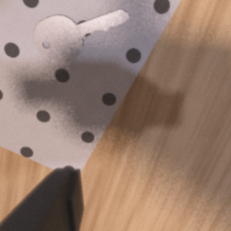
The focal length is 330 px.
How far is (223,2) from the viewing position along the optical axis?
0.547 ft

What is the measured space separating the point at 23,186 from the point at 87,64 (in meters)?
0.100

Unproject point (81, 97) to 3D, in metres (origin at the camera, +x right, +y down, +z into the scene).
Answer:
(-0.019, -0.010, 0.195)

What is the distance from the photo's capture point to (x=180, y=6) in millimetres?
169

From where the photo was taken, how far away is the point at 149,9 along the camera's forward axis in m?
0.171

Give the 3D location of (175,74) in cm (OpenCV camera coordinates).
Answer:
(3.3, -2.3, 18.5)

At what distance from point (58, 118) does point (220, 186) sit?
115mm

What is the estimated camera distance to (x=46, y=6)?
17.4 centimetres

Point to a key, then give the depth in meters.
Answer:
(71, 34), 0.176 meters

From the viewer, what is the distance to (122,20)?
171mm

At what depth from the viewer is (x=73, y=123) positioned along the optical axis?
0.203m

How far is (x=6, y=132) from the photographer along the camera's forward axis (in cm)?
21.0

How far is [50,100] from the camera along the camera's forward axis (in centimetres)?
19.8
